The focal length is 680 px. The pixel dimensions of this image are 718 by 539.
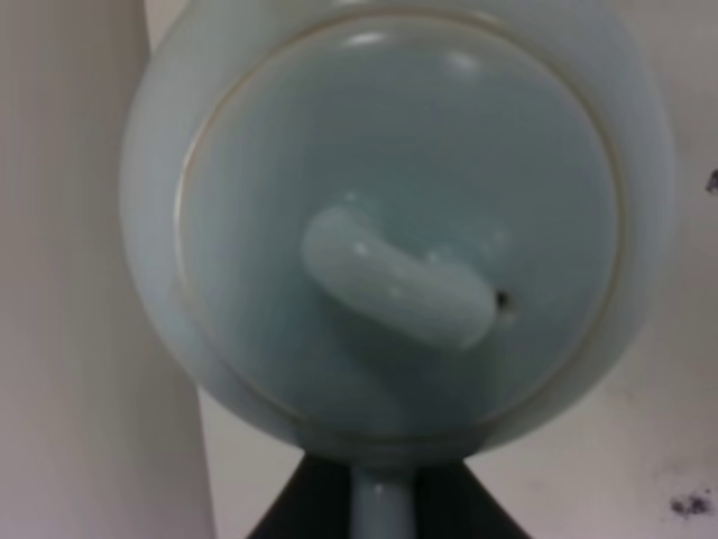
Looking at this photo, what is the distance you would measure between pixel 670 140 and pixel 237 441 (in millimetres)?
221

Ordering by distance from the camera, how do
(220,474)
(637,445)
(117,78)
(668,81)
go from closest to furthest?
(668,81), (637,445), (117,78), (220,474)

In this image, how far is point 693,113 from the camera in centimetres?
14.9

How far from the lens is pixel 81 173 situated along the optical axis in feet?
0.931

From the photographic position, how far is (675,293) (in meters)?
0.163

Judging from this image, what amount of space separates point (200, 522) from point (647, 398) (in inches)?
9.78

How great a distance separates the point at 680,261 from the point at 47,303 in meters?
0.258

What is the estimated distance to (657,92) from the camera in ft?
0.489

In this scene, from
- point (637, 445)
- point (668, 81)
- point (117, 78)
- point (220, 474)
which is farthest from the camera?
point (220, 474)

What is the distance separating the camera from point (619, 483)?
18.8 centimetres

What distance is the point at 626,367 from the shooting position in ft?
0.577

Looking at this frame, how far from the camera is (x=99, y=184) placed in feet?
0.936

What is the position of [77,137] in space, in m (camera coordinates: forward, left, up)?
(0.279, 0.116, 0.055)

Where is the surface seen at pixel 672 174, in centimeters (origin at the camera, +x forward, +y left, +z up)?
(15.4, -6.9, 2.2)

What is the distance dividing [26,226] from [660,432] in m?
0.251

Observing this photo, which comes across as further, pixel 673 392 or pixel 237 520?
pixel 237 520

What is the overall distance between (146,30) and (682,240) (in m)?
0.195

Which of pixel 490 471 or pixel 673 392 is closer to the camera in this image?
pixel 673 392

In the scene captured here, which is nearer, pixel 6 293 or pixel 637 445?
pixel 637 445

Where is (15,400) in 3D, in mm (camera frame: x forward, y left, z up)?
(315, 160, -58)

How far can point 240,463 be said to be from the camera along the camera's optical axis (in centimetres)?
30.6

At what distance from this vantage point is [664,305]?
16.5 centimetres

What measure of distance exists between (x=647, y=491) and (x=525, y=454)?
35 mm
